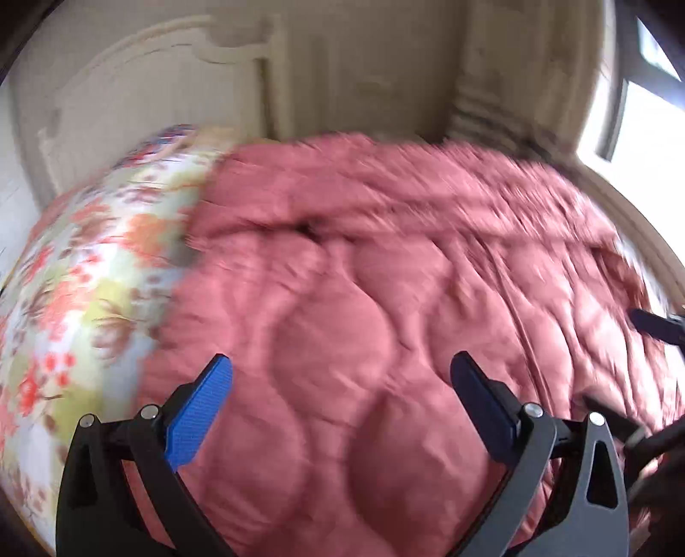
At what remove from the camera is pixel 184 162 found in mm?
345

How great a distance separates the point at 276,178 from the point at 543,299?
253mm

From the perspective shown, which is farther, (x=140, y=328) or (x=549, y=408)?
(x=140, y=328)

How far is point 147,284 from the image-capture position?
20.9 centimetres

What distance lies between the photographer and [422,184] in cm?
20.7

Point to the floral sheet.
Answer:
(86,266)

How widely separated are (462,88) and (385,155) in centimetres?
73.3

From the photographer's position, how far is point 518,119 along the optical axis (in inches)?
21.46

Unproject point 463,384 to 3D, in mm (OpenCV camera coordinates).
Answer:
(51, 42, 96)

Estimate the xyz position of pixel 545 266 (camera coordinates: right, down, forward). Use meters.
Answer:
(0.187, -0.015, 0.190)

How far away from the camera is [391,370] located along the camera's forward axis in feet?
0.460

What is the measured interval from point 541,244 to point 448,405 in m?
0.189

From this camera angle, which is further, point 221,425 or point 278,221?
point 278,221

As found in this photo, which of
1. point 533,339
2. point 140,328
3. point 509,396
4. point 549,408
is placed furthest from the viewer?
point 140,328

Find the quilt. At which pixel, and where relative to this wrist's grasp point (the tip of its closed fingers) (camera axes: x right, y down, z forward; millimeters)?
(385,300), offset (29, -23, 41)

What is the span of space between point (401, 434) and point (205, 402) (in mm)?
94

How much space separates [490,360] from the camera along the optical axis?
13.9 cm

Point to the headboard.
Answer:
(129, 107)

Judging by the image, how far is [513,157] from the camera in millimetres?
606

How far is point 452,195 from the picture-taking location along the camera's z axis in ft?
0.673
